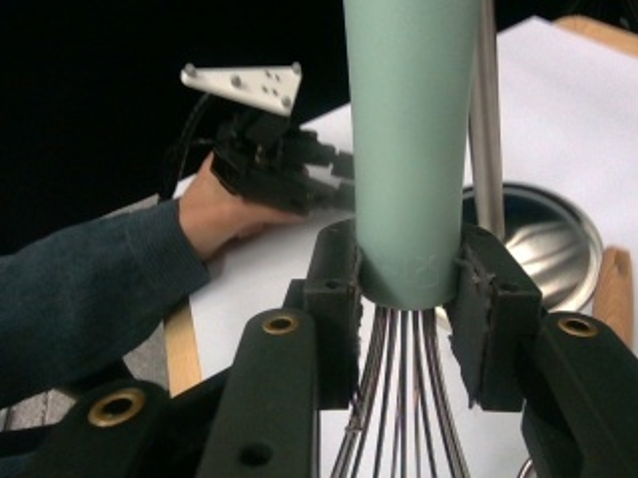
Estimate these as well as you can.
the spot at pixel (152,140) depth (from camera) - 1.289 m.
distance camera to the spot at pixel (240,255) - 0.408 m.
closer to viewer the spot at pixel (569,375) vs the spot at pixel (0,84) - The spot at pixel (569,375).
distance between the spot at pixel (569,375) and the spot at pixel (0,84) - 1.351 m.
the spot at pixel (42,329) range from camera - 0.359 m.
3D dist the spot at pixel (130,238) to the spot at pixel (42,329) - 0.096 m.
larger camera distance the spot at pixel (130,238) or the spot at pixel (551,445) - The spot at pixel (130,238).
